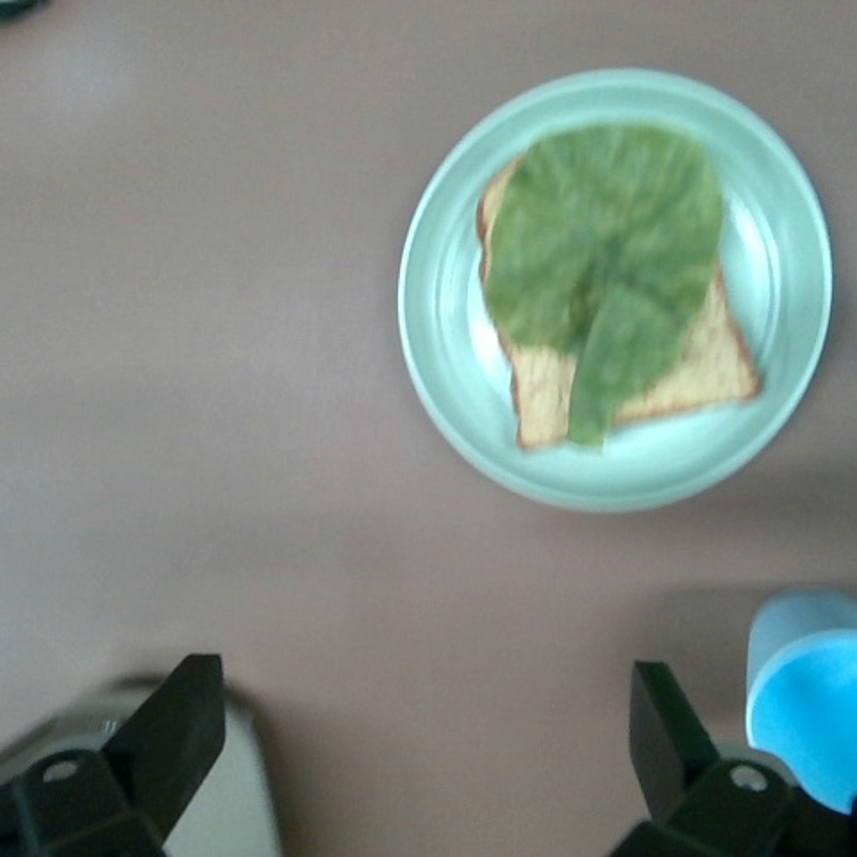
If the gripper pulled the brighter blue cup sideways toward itself, which way would the brighter blue cup slide, right or left, from the camera's view?
A) right
B) left
B) left
Would the brighter blue cup be right of centre in a horizontally flipped copy of this image?
A) yes
B) no
B) no
